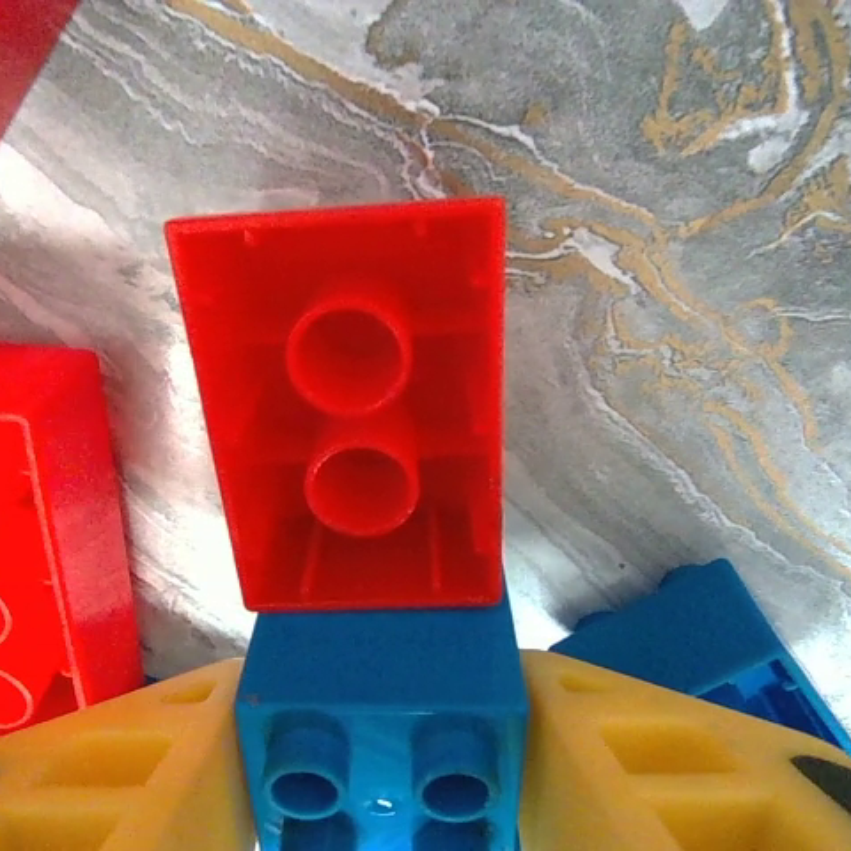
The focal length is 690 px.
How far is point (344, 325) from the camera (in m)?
0.07
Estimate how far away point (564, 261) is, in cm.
8.8
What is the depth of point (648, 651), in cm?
9.9
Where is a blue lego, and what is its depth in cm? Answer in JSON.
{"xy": [383, 718], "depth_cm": 7.4}
